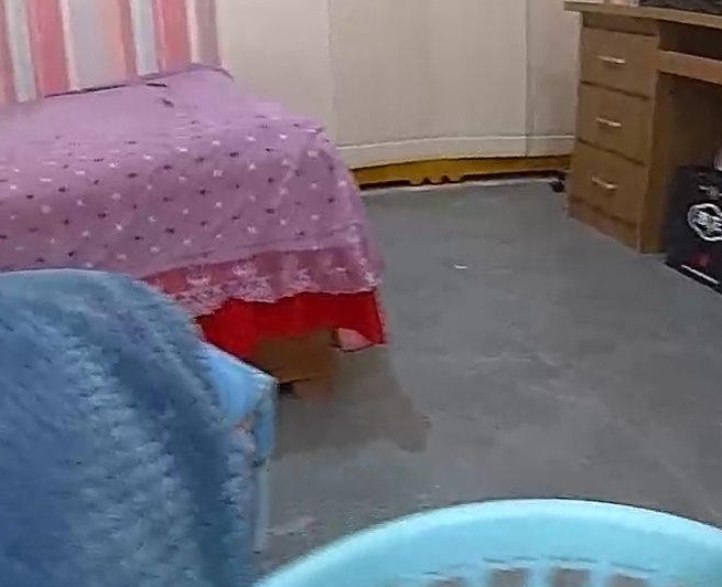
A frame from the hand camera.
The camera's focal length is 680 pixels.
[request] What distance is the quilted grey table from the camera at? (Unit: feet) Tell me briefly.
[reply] I can't see the quilted grey table here.
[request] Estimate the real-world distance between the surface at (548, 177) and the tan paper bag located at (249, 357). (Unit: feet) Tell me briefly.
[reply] The camera can't see the tan paper bag from here.
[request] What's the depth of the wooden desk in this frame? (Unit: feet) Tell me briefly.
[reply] That's 5.8 feet.
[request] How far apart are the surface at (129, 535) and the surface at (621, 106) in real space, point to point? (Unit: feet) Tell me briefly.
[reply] ~6.4 feet
